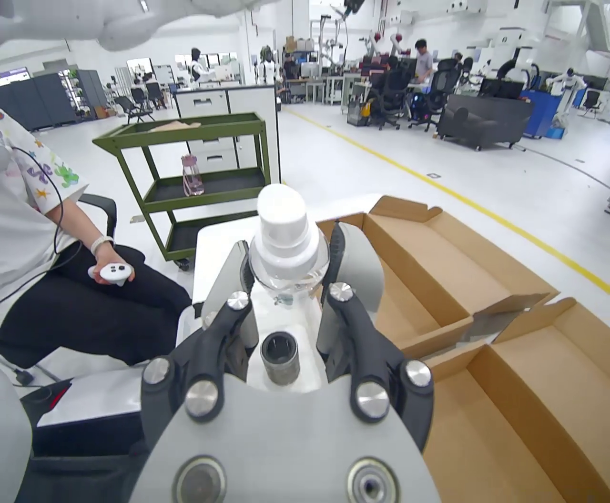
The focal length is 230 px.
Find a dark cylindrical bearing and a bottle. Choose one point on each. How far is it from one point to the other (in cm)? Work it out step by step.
Dark cylindrical bearing: pixel (278, 350), depth ≈ 32.6 cm
Bottle: pixel (191, 177), depth ≈ 120.4 cm
Gap in the image plane ≈ 74.0 cm
Depth gap = 120.4 − 32.6 = 87.8 cm
Straight-line distance = √(gap in the image plane² + depth gap²) = √(74.0² + 87.8²) = 114.8 cm
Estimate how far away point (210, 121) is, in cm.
118.1
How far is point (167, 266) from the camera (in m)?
1.40
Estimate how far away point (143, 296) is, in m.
0.64
